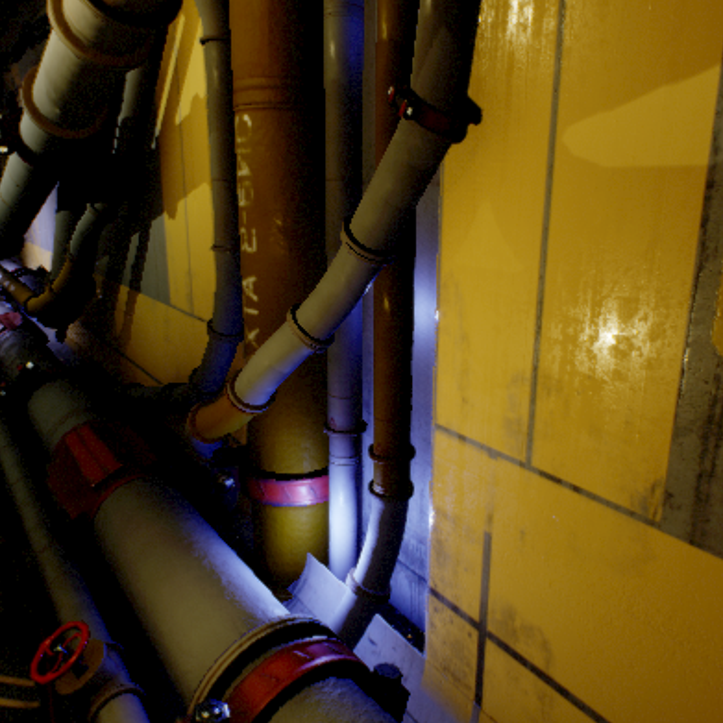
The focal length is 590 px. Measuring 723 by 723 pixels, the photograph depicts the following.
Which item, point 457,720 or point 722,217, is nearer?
point 722,217

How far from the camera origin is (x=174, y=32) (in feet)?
17.8

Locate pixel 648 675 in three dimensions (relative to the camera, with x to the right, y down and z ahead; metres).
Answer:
(1.21, 1.31, 2.49)

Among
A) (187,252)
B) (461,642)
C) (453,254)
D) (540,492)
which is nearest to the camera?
(540,492)

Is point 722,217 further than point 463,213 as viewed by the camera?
No

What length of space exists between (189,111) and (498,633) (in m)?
4.94

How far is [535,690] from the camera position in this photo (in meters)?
3.05

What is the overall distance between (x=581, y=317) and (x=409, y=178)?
0.98 meters

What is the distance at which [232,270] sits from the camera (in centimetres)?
476

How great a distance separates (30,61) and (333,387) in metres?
10.5

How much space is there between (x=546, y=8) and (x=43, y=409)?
701 cm

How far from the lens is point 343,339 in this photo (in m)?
4.11

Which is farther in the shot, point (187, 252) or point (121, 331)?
point (121, 331)

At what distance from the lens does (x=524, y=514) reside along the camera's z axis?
290 centimetres

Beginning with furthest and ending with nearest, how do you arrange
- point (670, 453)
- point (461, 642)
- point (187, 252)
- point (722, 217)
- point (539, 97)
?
point (187, 252)
point (461, 642)
point (539, 97)
point (670, 453)
point (722, 217)

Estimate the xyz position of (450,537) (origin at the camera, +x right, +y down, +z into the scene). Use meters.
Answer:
(0.52, 0.99, 3.40)

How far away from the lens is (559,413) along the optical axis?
262 centimetres

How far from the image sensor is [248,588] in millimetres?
3905

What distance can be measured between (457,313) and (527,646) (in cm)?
173

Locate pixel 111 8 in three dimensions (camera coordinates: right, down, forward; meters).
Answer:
(-1.40, -2.01, 3.34)

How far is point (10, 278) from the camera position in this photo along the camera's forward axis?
31.7 ft

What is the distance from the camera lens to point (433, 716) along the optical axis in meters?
3.67

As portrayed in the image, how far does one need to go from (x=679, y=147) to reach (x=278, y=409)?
327cm
